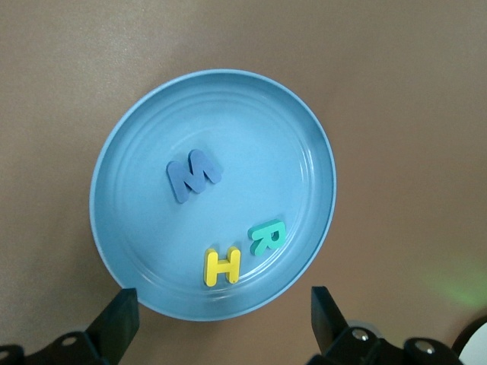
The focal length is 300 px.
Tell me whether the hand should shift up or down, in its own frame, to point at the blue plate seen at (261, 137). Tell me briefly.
It's up.

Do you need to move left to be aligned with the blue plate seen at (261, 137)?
Nope

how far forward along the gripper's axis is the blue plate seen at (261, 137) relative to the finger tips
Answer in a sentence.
Ignoring sideways offset, the blue plate seen at (261, 137) is ahead of the fingertips along the gripper's axis by 9.7 centimeters.

